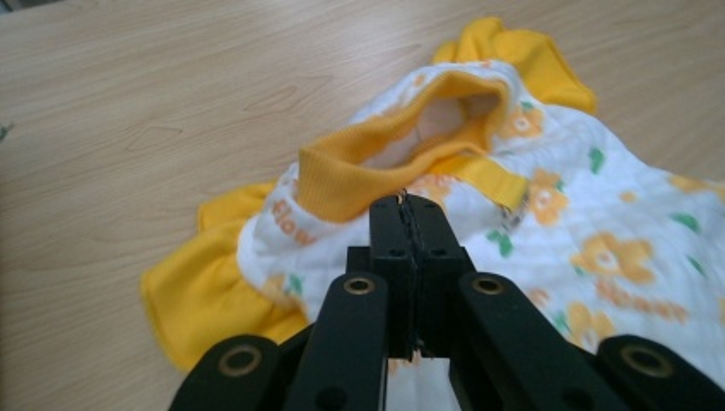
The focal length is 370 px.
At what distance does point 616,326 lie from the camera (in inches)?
5.41

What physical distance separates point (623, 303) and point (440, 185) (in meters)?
0.085

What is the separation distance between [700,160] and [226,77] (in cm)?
29.0

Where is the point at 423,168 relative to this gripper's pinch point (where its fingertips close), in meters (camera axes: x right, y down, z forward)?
(0.018, -0.025, 0.058)

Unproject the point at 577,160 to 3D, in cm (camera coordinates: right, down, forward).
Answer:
(11.1, -2.4, 19.2)

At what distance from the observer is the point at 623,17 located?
0.292 meters

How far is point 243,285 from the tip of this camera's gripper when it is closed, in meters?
0.071

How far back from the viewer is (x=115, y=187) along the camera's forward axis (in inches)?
7.64

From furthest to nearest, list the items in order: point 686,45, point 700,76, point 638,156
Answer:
point 686,45 → point 700,76 → point 638,156

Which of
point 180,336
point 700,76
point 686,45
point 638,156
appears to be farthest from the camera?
point 686,45

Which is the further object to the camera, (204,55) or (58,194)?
(204,55)

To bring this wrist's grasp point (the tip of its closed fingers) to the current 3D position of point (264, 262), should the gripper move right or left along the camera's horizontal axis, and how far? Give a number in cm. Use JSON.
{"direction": "left", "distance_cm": 4.9}

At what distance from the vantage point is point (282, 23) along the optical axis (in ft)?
0.921

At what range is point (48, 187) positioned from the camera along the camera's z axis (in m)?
0.193

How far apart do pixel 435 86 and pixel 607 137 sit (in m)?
0.107

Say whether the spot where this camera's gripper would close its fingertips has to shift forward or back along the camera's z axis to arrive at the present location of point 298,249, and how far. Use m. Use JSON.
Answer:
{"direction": "forward", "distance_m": 0.030}

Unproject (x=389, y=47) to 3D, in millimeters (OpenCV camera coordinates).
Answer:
(19, -114, 266)

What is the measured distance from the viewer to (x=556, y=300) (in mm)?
146

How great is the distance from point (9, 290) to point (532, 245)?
233 millimetres

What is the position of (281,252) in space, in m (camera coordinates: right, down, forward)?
(-0.032, 0.018, 0.145)

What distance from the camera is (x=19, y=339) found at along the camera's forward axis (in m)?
0.151

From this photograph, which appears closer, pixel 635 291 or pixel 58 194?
pixel 635 291

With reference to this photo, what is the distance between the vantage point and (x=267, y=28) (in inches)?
10.93

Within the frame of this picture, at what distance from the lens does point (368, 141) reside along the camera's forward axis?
0.165m

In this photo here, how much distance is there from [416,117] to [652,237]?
119 millimetres

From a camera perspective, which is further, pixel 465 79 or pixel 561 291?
pixel 465 79

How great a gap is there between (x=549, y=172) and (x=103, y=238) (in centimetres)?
22.2
